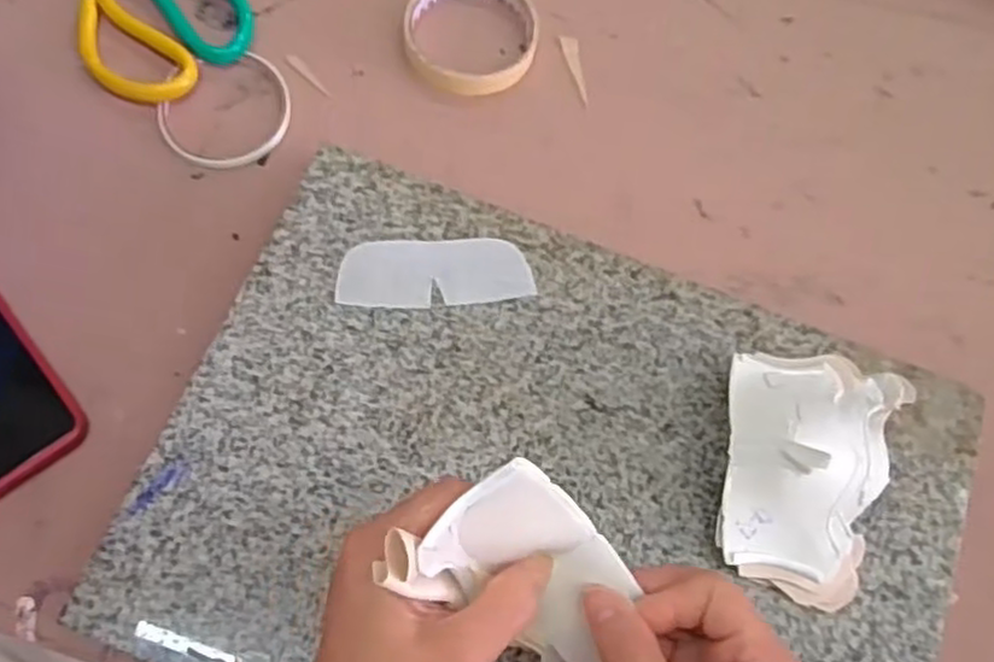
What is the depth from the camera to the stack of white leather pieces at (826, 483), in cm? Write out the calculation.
Edge pixels: (824, 354), (824, 612)
Physical size across the view ≈ 12.7 cm
Apparent size = 612 - 354 = 258 px
Focal length ≈ 800 px
Distance = focal length × physical size / apparent size = 800 × 12.7 / 258 = 39.4 cm
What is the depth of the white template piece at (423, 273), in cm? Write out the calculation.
Edge pixels: (337, 277), (532, 270)
Physical size across the view ≈ 10.8 cm
Apparent size = √((532 - 337)² + (277 - 270)²) = 195 px
Distance = focal length × physical size / apparent size = 800 × 10.8 / 195 = 44.3 cm
